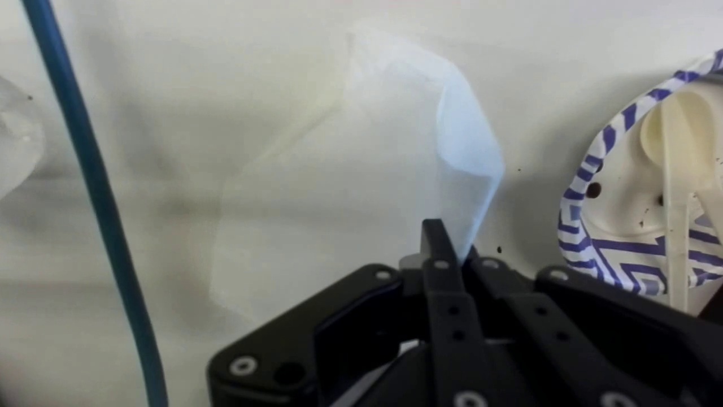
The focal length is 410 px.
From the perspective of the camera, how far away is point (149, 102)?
195 mm

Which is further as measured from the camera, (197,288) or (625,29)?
(197,288)

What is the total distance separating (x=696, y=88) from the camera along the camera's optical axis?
20.8 cm

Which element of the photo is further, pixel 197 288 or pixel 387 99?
pixel 197 288

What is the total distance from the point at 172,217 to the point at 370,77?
13.2 cm

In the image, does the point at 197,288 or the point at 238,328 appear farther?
the point at 238,328

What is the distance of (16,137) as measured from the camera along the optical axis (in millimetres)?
187

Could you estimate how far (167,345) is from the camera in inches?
11.06

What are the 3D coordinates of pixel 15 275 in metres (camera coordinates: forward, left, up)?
(0.236, 0.198, -0.040)

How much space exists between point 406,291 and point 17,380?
30.8 centimetres

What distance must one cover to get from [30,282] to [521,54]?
0.974 feet

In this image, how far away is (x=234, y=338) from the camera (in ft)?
0.939

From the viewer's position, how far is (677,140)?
0.216m

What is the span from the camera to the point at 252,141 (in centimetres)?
21.0

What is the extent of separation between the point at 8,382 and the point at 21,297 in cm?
8.3

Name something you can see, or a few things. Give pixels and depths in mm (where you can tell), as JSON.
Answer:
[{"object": "plate", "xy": [585, 164], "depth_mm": 191}, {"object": "counter", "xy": [542, 34], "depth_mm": 197}, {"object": "tissue", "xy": [367, 170], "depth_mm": 226}, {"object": "blue-green cable", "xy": [107, 198]}]

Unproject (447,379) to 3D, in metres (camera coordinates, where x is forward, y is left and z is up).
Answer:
(0.073, -0.015, -0.031)

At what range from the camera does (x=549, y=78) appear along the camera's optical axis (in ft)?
0.686
